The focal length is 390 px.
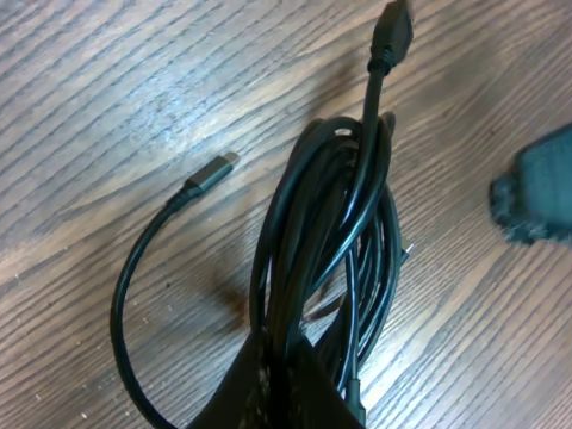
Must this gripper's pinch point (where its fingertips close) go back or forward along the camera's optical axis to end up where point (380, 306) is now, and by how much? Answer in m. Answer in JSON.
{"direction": "forward", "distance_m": 0.082}

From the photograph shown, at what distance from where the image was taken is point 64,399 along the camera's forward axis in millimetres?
185

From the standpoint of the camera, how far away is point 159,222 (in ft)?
0.62

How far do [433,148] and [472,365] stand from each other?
139 mm

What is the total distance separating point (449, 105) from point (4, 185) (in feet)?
0.78

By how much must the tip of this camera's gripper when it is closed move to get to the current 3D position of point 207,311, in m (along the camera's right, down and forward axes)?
(-0.039, 0.016, 0.105)

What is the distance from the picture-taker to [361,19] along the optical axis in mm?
212

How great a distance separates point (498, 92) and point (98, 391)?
28.1 centimetres

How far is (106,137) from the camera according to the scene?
0.18 meters

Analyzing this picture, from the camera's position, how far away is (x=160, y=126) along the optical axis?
18.9 centimetres

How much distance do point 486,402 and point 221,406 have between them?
0.25 meters

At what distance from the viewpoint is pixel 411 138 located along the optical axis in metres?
0.22

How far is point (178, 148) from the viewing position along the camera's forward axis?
0.19 metres

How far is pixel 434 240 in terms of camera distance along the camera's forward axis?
0.23 m

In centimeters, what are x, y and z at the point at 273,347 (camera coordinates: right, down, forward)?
(-0.3, 2.9, 8.3)

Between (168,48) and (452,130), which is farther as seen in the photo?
(452,130)

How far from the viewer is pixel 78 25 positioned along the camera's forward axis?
0.581 feet

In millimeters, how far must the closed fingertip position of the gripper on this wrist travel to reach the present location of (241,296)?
111

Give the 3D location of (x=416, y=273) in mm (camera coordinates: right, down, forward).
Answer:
(78, 35, 230)

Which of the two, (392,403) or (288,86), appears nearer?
(288,86)

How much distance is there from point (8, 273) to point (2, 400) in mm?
60

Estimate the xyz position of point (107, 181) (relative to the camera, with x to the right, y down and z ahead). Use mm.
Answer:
(-85, -16, 184)

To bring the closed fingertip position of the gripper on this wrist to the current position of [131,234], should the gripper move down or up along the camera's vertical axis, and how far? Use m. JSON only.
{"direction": "up", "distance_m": 0.024}

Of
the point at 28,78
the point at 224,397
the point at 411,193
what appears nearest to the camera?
the point at 224,397

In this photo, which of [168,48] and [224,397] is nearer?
[224,397]

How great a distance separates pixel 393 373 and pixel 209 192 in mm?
152

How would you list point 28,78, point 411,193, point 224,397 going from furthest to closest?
1. point 411,193
2. point 28,78
3. point 224,397
